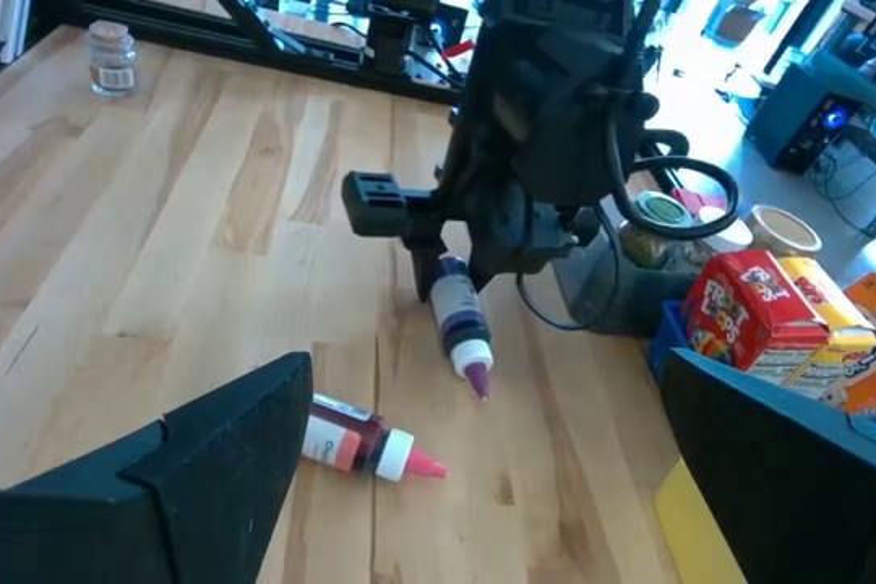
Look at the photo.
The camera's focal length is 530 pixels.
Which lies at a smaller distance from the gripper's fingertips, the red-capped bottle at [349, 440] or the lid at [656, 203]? The red-capped bottle.
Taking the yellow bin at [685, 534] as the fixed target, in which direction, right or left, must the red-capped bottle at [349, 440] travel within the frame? Right.
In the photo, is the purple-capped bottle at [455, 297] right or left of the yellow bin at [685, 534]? Left.
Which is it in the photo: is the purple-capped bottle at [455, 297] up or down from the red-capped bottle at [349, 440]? Up.
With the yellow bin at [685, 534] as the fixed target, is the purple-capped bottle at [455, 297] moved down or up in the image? Down.
